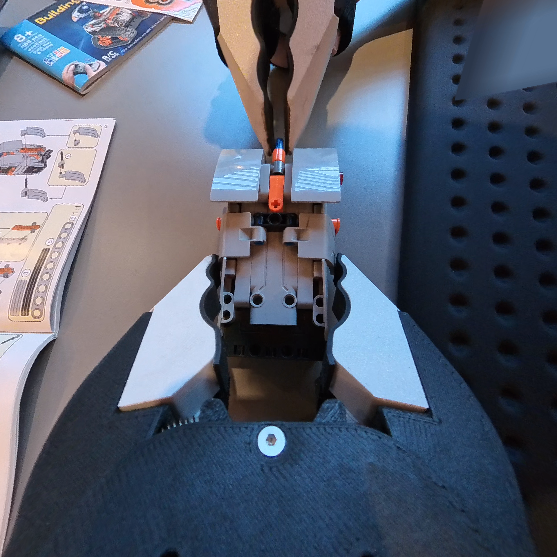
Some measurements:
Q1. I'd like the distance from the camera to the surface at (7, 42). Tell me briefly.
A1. 23.0 cm from the camera.

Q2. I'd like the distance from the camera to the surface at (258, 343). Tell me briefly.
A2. 11.9 cm from the camera.

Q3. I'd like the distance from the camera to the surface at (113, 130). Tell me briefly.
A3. 20.3 cm from the camera.

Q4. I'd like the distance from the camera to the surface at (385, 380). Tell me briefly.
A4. 6.6 cm from the camera.

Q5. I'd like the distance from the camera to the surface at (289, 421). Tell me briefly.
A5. 13.7 cm from the camera.

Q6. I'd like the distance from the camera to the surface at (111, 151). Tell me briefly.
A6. 19.7 cm from the camera.

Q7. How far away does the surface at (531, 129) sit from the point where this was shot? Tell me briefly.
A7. Somewhere near 16.0 cm.

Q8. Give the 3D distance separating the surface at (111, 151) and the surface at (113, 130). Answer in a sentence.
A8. They're about 2.2 cm apart.

